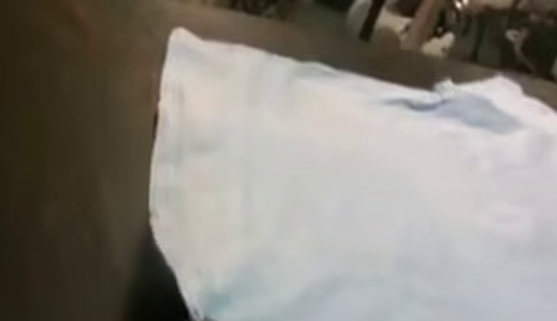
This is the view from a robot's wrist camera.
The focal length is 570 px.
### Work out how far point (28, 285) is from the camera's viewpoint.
Around 10.5 inches

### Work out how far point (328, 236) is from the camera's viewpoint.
Around 14.9 inches

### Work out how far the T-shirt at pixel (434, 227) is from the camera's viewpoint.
Around 16.8 inches

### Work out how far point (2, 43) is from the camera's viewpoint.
Around 18.0 inches

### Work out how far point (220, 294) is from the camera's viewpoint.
Around 11.9 inches

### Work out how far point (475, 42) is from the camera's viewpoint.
Around 147.6 inches

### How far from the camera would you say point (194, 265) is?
Around 12.3 inches

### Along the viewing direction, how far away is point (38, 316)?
Around 10.0 inches

